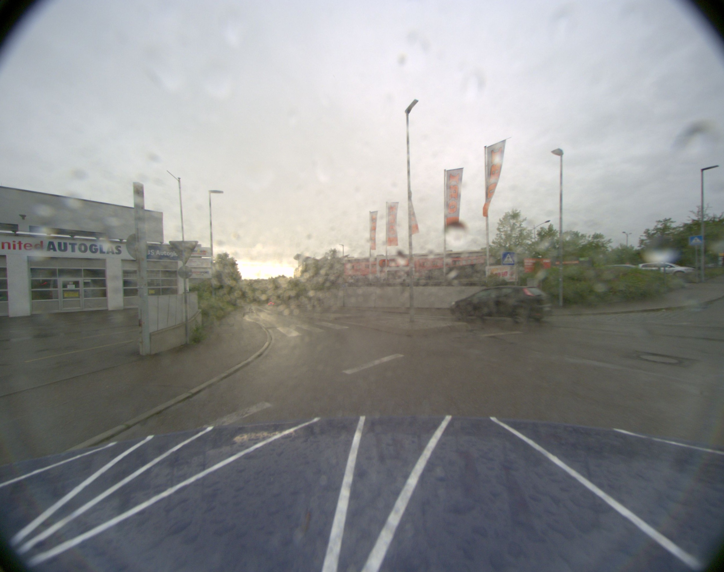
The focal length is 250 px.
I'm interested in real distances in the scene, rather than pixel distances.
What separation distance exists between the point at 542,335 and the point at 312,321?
40.3 ft

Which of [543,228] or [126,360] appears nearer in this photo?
[126,360]

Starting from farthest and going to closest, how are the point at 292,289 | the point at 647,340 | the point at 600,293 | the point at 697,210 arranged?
1. the point at 292,289
2. the point at 697,210
3. the point at 600,293
4. the point at 647,340

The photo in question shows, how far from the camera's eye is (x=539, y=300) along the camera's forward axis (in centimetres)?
899

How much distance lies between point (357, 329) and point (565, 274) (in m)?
14.2

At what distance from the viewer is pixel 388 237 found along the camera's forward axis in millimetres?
26192

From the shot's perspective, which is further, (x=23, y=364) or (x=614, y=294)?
(x=614, y=294)

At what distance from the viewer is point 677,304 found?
1186 cm

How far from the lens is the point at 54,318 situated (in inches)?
569

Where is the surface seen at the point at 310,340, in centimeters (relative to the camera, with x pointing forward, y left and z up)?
(903, 188, -184)

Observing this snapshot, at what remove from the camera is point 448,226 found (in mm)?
18666

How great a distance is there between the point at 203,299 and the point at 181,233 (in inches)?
163

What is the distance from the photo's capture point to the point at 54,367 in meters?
5.47

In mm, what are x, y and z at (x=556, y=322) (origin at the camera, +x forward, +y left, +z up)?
(8524, -6484, -1119)

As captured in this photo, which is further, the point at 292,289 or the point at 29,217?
the point at 292,289

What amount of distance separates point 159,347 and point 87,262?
16620 millimetres

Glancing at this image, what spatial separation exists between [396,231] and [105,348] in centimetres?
2277

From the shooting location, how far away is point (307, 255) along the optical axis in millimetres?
70009

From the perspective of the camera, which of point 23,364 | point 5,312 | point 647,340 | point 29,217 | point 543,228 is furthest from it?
point 543,228

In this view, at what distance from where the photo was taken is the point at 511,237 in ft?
112

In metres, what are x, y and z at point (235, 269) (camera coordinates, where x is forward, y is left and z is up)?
(67.34, 34.02, 5.15)

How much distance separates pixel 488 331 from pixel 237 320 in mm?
19259

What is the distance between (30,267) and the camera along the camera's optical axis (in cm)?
1488
